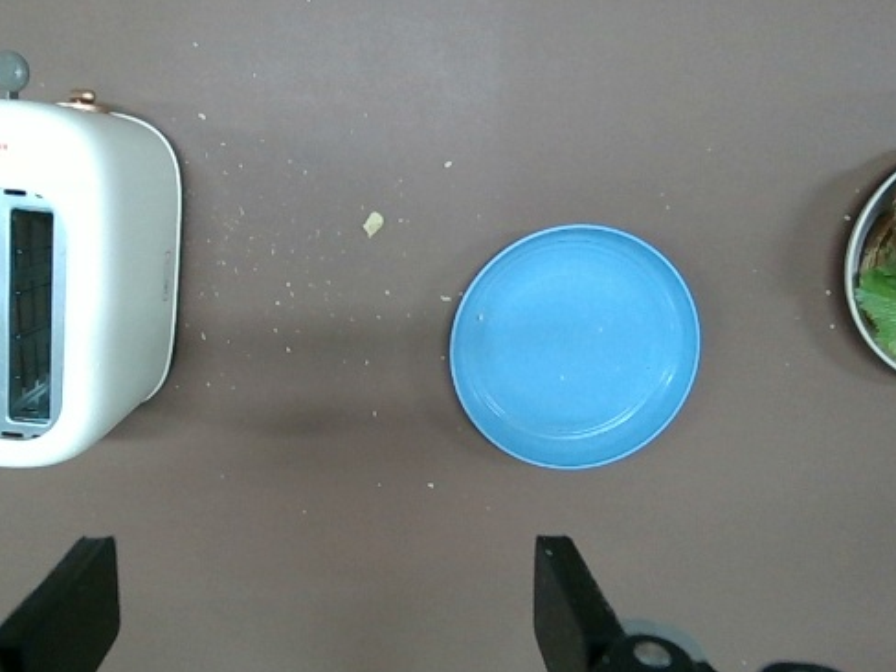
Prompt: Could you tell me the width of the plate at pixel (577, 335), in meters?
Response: 0.197 meters

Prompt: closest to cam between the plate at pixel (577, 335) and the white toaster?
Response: the white toaster

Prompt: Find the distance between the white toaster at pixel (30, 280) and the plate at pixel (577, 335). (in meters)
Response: 0.402 meters

